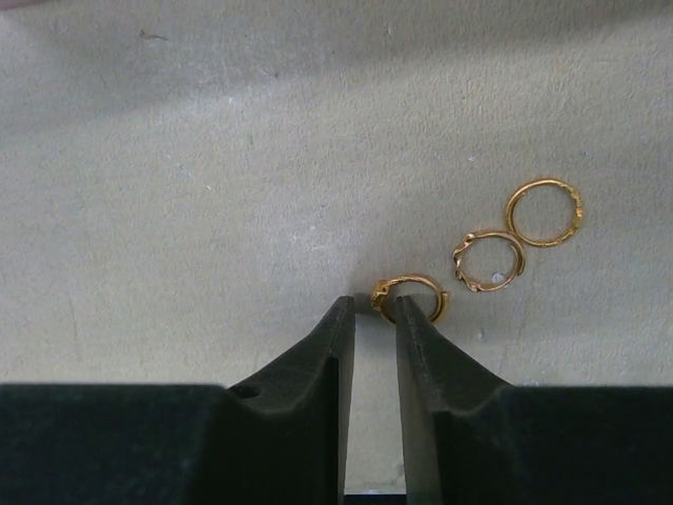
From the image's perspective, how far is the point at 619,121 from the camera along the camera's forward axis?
11.4 cm

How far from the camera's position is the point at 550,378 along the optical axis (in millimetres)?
150

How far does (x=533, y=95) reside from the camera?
11.6cm

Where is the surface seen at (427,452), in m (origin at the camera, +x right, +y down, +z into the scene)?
(0.013, 0.029, 0.064)

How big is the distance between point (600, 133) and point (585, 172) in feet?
0.036

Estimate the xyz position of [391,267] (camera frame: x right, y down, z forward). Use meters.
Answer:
(0.018, 0.005, 0.145)

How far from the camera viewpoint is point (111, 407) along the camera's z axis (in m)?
0.035

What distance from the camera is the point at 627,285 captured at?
0.131 meters

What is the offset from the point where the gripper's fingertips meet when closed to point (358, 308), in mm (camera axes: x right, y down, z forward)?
(-5, 1, 6)

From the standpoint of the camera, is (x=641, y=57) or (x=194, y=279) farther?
(x=194, y=279)

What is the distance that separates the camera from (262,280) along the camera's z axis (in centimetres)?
15.8

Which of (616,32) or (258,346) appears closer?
(616,32)

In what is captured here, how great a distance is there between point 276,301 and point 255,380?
0.077 m

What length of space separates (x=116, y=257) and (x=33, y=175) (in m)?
0.036

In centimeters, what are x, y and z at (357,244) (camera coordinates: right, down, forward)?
(0.7, -0.2, 14.5)

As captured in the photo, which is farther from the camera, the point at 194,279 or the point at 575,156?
the point at 194,279

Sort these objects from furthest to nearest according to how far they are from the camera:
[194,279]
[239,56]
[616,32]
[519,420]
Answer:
[194,279] > [239,56] > [616,32] > [519,420]

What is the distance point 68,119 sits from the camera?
148 mm

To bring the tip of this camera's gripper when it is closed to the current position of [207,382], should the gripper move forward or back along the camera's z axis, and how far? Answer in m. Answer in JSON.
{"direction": "forward", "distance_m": 0.033}

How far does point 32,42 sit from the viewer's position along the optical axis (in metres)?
0.141

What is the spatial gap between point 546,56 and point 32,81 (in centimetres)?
14.8

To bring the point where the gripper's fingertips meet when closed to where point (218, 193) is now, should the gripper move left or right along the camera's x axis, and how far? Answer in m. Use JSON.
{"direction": "left", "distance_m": 0.049}

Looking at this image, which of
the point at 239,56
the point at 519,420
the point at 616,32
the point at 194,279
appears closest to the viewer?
the point at 519,420

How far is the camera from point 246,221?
15.0 cm

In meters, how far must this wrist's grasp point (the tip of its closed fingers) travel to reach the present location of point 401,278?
0.013

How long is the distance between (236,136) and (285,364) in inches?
2.99

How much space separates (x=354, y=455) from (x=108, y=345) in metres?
0.106
